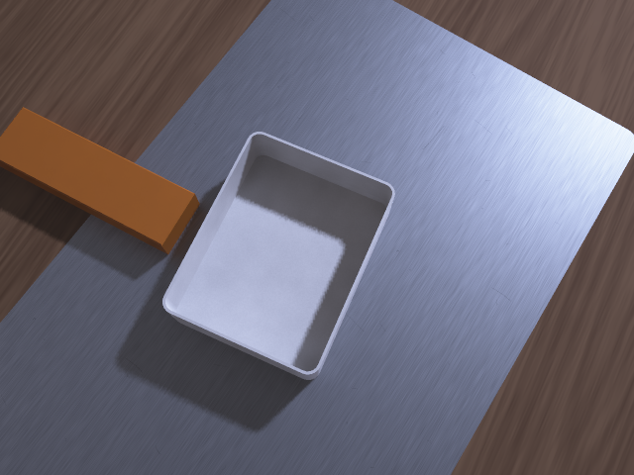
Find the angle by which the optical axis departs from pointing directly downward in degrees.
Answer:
18°
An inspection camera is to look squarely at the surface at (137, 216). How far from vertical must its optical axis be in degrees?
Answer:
0°
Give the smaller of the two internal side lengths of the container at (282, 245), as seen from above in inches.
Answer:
3.5 inches
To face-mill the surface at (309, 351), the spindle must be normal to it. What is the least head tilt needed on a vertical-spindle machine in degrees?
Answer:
0°
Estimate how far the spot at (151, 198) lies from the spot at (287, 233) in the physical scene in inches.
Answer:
3.2 inches
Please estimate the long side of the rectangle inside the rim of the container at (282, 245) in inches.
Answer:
4.5 inches
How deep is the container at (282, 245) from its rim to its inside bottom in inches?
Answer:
1.1 inches
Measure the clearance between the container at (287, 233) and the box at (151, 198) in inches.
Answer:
0.6 inches
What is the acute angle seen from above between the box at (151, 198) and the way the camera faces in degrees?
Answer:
63°
